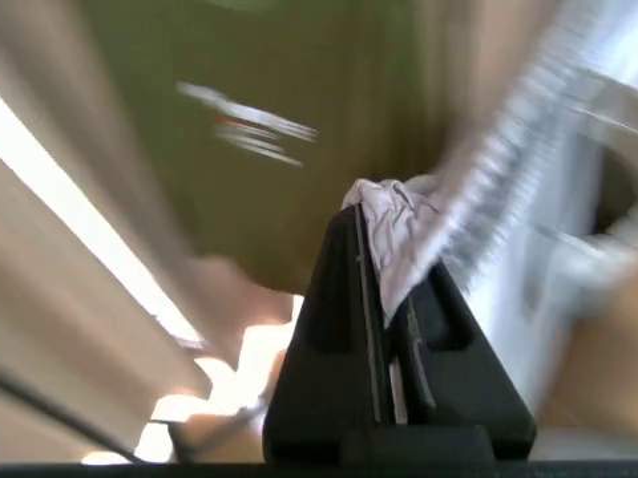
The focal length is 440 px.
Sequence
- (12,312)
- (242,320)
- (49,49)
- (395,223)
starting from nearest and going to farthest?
(395,223) < (49,49) < (12,312) < (242,320)

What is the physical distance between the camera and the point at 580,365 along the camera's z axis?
3.099 ft

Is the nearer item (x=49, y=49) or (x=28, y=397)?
(x=49, y=49)

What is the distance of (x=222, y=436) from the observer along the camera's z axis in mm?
987

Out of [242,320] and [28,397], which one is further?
[242,320]

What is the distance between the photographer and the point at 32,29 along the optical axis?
47.3cm

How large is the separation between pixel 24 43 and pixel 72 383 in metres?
0.58

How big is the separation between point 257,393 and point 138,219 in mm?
576

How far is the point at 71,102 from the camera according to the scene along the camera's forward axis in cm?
51.5

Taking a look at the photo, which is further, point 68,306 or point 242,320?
point 242,320

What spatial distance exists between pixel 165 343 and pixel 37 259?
0.29 meters

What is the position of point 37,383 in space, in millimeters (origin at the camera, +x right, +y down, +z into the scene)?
(-462, 238, 727)

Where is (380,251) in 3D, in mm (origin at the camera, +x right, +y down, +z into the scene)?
(15, 3, 101)

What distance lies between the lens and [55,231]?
0.58 meters

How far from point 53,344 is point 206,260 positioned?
0.915 feet

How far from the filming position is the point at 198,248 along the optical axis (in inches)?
30.04

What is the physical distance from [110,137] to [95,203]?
8.9cm

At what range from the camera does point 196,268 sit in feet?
2.62

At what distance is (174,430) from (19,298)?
51.4 centimetres

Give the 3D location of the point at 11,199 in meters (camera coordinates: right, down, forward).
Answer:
(-0.368, -0.047, 0.531)

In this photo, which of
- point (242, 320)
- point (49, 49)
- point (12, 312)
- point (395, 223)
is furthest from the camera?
point (242, 320)

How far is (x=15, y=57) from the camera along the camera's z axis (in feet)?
1.49

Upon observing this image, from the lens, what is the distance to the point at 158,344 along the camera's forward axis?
82.8cm
